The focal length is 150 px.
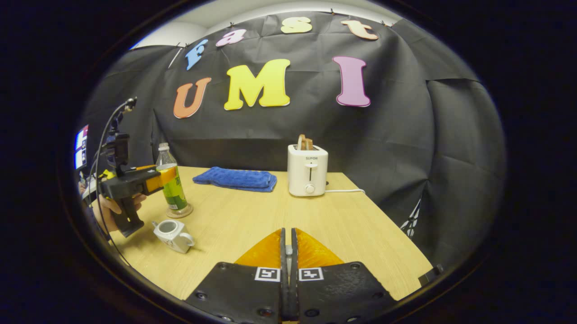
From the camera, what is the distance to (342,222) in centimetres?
33.4

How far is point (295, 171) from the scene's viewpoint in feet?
1.50

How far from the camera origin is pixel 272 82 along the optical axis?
572 millimetres

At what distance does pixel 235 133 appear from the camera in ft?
2.26

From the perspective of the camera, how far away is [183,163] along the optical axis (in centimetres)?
83.8

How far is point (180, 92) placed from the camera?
0.68 meters

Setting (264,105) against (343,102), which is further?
(264,105)

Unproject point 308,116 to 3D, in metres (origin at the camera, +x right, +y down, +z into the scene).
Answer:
(0.102, -0.291, 0.592)

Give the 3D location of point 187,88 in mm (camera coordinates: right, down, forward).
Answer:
(-661, -669, 669)

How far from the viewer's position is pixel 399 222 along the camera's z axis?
661 millimetres

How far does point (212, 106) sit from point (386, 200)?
109.3 centimetres

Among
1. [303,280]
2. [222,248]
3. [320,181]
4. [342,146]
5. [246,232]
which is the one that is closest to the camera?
[303,280]

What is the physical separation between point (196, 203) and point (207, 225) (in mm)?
145

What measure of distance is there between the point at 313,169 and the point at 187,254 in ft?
1.36

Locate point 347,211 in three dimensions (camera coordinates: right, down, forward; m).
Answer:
(0.175, 0.114, 0.381)

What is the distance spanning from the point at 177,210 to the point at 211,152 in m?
0.52

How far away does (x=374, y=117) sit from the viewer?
51.8 cm

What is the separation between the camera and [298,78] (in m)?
0.54

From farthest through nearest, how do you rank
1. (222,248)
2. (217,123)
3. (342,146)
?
(217,123) → (342,146) → (222,248)

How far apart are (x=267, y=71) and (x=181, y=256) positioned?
2.777 feet

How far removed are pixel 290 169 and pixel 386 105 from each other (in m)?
0.54

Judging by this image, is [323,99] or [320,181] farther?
[323,99]

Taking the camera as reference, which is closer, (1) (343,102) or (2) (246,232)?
(2) (246,232)
